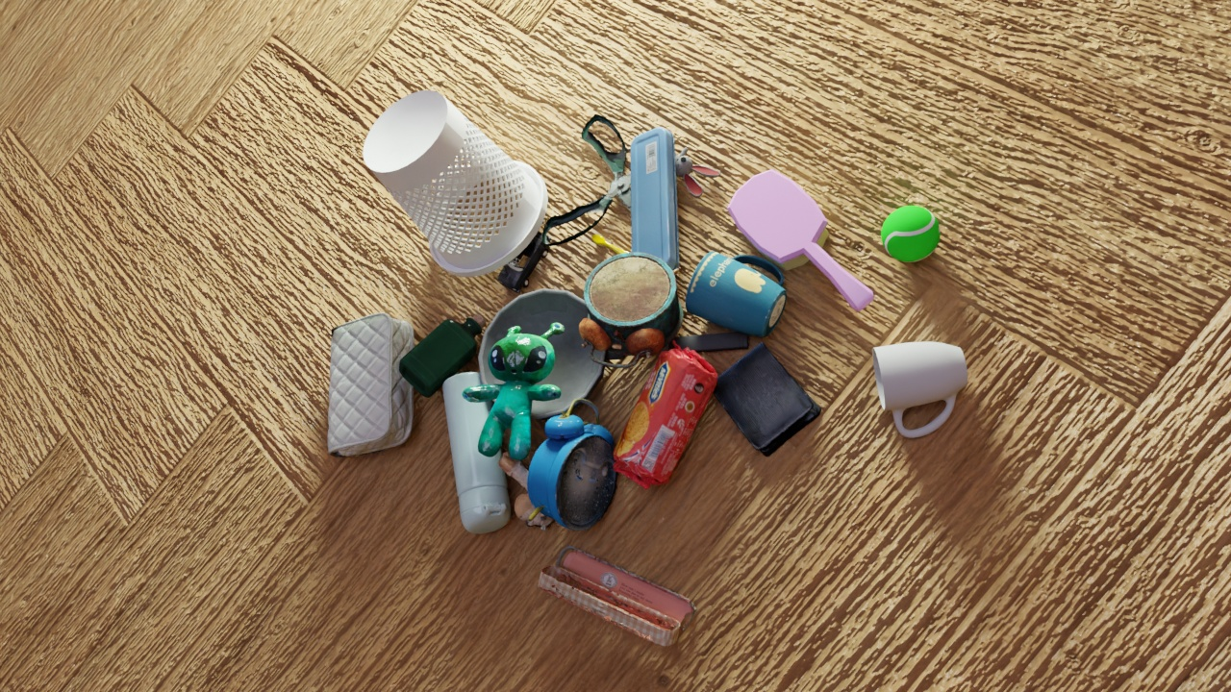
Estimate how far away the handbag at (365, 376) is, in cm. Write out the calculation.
Opposite edges: (371, 314), (369, 452)
Actual size across the view ≈ 19.7 cm
Size in the image = √((371 − 369)² + (452 − 314)²) = 138 px
Focal length ≈ 880 px
Depth = focal length × actual size / size in the image = 880 × 19.7 / 138 = 125.6 cm
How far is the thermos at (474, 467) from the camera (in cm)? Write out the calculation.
Opposite edges: (463, 372), (489, 533)
Actual size across the view ≈ 21.4 cm
Size in the image = √((489 − 463)² + (533 − 372)²) = 163 px
Depth = focal length × actual size / size in the image = 880 × 21.4 / 163 = 115.5 cm
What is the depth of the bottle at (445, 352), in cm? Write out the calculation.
Opposite edges: (409, 383), (477, 322)
Actual size across the view ≈ 12.6 cm
Size in the image = √((477 − 409)² + (383 − 322)²) = 91 px
Depth = focal length × actual size / size in the image = 880 × 12.6 / 91 = 121.8 cm
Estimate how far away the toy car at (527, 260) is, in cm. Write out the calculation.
Opposite edges: (499, 282), (544, 238)
Actual size across the view ≈ 8.9 cm
Size in the image = √((544 − 499)² + (282 − 238)²) = 63 px
Depth = focal length × actual size / size in the image = 880 × 8.9 / 63 = 124.3 cm
